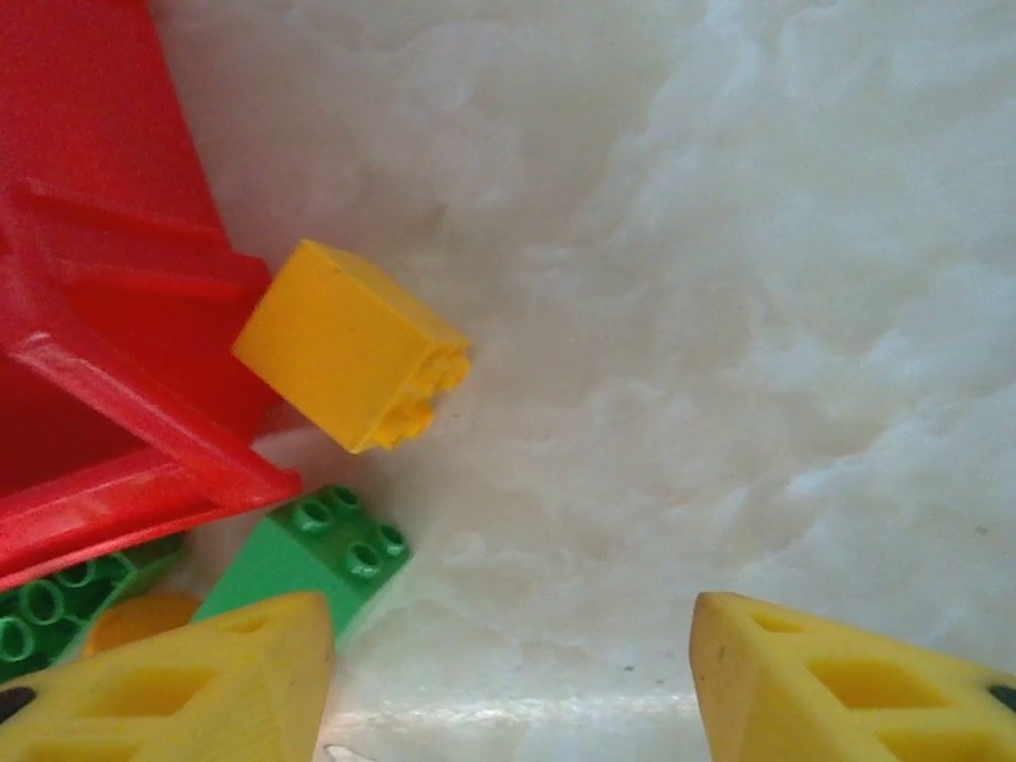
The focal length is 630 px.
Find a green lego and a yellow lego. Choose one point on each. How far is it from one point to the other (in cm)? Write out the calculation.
Green lego: pixel (315, 543), depth ≈ 14.7 cm
Yellow lego: pixel (337, 337), depth ≈ 13.7 cm
Offset across the image ≈ 4.8 cm
Depth offset = 14.7 - 13.7 = 1.0 cm
Straight-line distance = √(offset across the image² + depth offset²) = √(4.8² + 1.0²) = 4.9 cm
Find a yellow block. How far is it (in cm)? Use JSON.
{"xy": [150, 615], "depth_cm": 17.2}
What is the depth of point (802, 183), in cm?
14.6
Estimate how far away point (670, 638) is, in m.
0.160
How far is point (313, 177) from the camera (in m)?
0.169
